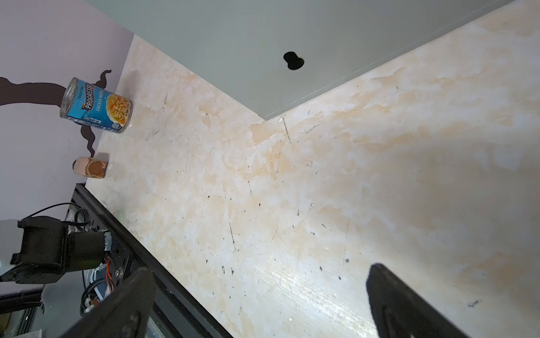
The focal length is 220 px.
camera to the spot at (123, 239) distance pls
0.415 metres.

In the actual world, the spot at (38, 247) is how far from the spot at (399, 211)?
0.469 metres.

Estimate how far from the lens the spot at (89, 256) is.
0.387 metres.

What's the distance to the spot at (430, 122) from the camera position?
0.185 metres.

